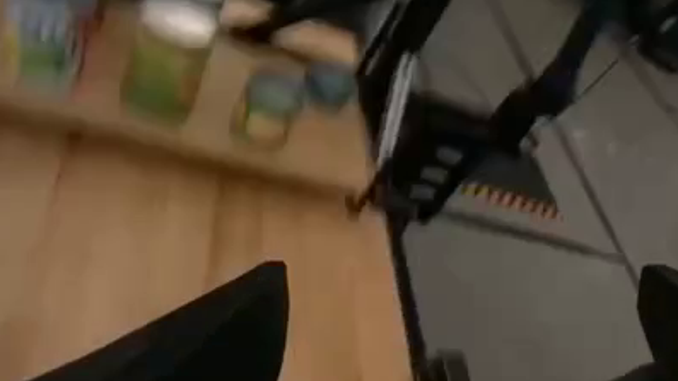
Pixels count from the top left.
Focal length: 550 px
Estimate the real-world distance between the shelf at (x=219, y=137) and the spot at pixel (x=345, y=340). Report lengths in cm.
24.3
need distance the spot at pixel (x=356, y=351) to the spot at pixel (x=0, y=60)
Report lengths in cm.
41.4
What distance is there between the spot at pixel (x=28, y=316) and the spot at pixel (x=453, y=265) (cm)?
186.9
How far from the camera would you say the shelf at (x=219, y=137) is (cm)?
59.2
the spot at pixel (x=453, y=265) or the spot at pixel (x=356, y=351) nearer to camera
spot at pixel (x=356, y=351)
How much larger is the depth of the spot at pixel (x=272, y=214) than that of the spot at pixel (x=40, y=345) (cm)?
17.5
